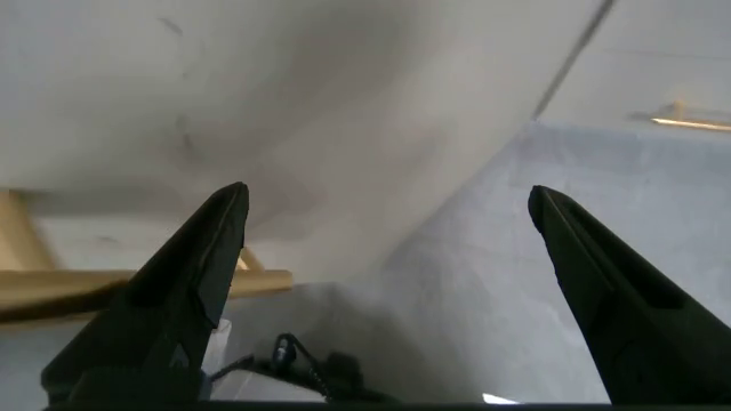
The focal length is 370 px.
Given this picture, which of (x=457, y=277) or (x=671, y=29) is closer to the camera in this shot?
(x=671, y=29)

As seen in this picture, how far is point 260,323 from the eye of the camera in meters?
0.77

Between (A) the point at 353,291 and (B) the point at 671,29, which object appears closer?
(B) the point at 671,29

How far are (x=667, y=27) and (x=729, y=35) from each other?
0.188 ft

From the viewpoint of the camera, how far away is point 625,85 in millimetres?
478

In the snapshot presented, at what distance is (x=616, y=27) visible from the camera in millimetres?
385

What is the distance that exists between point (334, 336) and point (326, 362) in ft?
0.17

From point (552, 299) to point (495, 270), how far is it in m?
0.11

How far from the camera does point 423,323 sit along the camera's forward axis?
0.70 metres

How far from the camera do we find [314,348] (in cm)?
73.7

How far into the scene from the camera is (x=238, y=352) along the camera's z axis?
2.532 ft

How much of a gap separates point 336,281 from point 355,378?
18.7 centimetres

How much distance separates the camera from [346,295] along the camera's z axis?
74.2 cm

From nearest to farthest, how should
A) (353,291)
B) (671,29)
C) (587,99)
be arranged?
(671,29) < (587,99) < (353,291)

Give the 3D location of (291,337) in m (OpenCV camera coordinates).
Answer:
(-0.109, 0.199, 0.556)

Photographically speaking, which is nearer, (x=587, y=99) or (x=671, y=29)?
(x=671, y=29)

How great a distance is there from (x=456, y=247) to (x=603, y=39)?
16.36 inches

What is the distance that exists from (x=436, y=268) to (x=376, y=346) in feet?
0.62

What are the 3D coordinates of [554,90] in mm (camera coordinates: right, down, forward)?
(268, -160, 522)

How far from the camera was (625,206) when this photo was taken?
0.67m

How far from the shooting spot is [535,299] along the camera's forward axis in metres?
0.67

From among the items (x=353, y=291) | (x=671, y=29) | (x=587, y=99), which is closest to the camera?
(x=671, y=29)

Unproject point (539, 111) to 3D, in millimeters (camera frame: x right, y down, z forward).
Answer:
(279, -148, 589)
